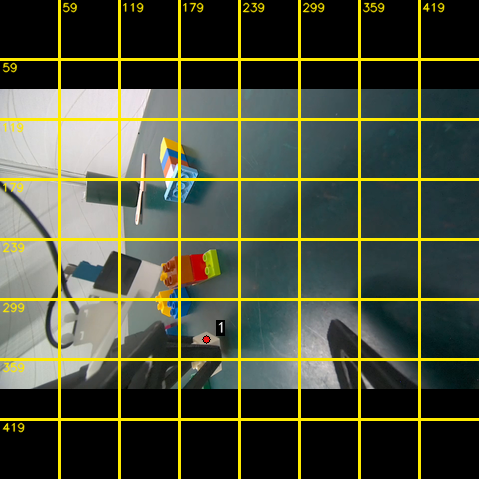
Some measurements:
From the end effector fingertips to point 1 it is 0.132 m.
